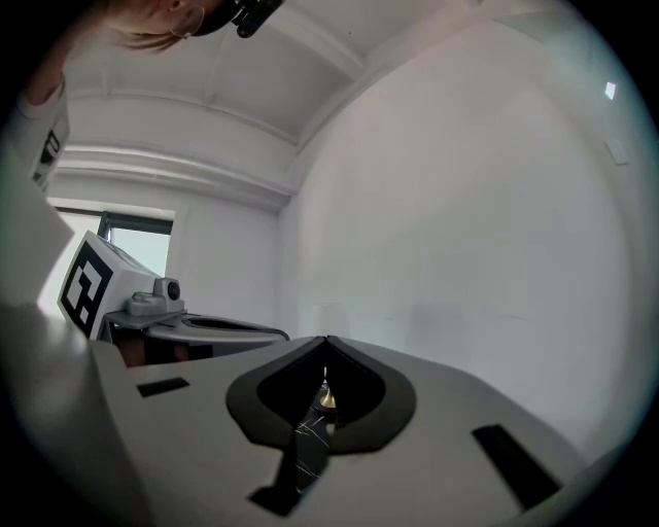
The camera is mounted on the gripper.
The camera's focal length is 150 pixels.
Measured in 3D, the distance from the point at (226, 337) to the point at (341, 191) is 96.8 cm.
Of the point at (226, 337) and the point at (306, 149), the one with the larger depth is the point at (306, 149).
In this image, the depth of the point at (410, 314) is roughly 53.5 cm.
